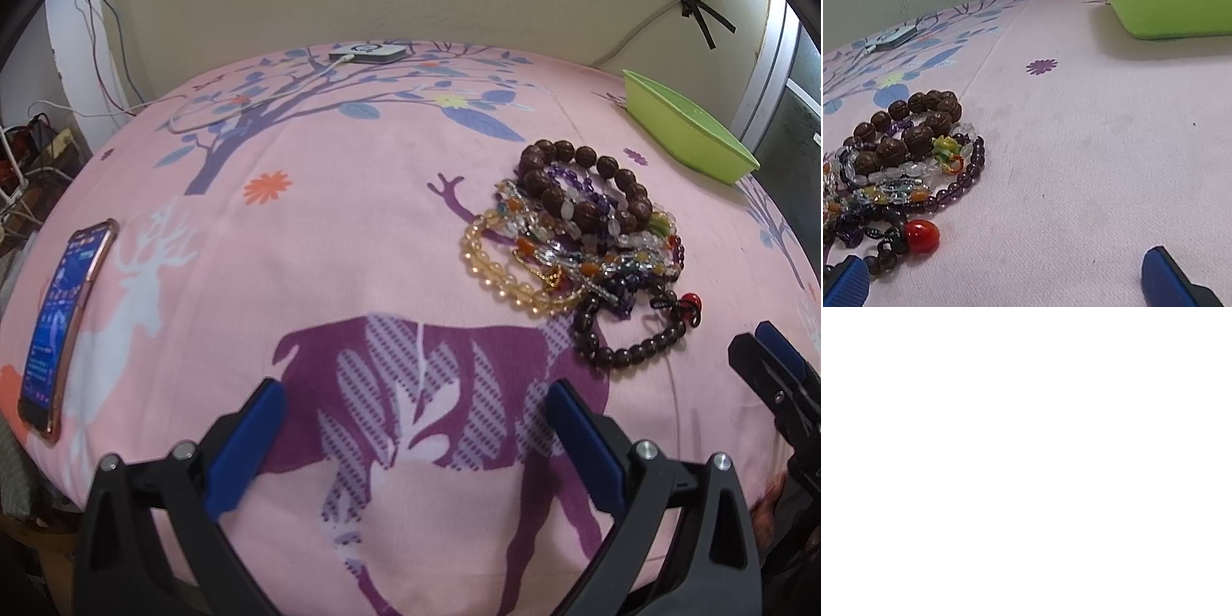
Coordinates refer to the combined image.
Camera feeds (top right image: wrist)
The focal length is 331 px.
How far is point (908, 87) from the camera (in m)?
0.309
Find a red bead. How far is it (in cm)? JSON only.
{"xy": [923, 236], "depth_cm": 14.4}
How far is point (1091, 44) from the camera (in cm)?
26.3
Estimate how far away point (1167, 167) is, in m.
0.141
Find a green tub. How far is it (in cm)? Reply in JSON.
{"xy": [1189, 2], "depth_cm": 19.9}
